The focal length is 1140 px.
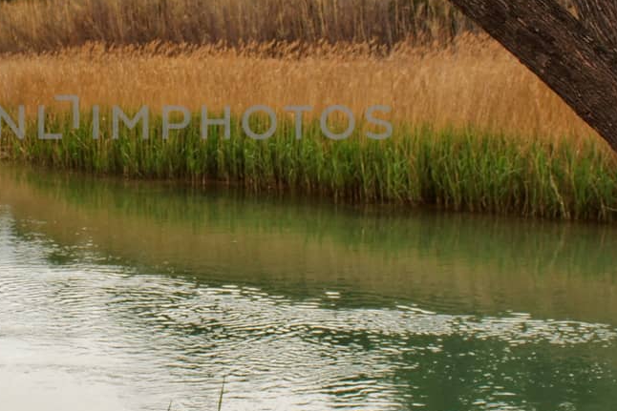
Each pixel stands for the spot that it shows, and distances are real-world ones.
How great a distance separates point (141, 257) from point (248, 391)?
4024 mm

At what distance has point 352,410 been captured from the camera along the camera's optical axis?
19.1 ft

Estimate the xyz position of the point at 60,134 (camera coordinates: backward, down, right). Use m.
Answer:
(-17.01, -1.06, -3.75)

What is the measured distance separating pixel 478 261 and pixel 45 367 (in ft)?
15.1

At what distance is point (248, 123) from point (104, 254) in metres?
4.68

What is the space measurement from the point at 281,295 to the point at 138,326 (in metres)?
1.40

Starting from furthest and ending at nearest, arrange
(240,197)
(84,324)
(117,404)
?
(240,197), (84,324), (117,404)

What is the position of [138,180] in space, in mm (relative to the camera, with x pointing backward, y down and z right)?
(-15254, -329, -2279)

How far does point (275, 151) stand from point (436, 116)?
2082mm

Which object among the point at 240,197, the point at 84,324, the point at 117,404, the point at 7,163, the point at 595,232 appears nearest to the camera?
the point at 117,404

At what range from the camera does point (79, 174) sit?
16.2 metres

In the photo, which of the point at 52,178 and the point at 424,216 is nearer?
the point at 424,216

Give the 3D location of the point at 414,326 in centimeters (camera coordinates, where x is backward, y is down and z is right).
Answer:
(-770, 78, 68)

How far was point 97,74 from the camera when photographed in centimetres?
1704

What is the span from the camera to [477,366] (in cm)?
679

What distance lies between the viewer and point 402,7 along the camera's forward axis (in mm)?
20503

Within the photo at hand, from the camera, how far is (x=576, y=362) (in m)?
6.95

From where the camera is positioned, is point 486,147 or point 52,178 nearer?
point 486,147

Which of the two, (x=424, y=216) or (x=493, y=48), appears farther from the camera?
(x=493, y=48)

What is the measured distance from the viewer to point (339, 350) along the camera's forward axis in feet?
22.9

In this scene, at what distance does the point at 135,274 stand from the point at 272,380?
10.4ft

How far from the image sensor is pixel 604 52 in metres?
2.83

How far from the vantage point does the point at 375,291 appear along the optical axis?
28.6 feet
